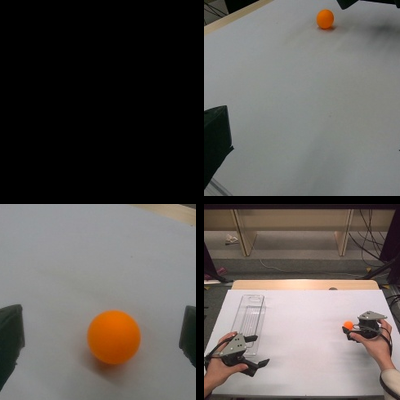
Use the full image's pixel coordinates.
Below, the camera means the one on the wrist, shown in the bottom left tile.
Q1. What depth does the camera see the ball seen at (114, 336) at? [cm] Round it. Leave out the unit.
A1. 14

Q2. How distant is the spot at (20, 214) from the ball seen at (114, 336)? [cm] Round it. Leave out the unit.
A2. 25

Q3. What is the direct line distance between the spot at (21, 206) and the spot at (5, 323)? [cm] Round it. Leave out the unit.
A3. 28

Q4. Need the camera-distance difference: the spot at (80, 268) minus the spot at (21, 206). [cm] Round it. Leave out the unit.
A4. -7

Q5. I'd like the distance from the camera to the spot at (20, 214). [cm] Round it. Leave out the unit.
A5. 28

